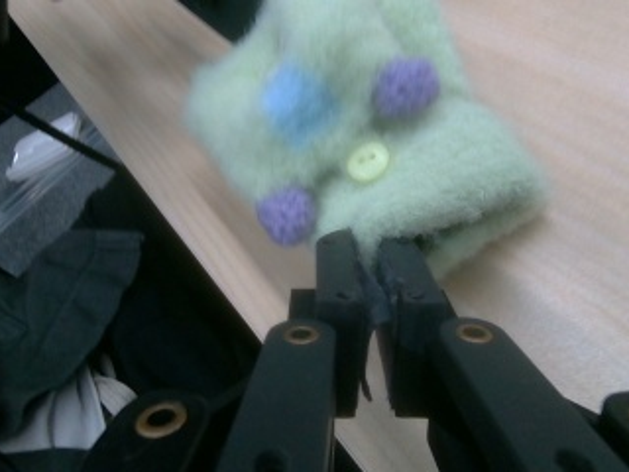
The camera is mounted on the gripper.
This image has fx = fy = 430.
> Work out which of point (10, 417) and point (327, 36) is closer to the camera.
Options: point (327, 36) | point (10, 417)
point (327, 36)
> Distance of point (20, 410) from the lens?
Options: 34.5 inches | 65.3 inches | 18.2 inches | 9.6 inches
9.6 inches
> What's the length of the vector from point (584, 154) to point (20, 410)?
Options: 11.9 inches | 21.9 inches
11.9 inches
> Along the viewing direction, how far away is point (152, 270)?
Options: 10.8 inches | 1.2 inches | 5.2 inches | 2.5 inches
10.8 inches
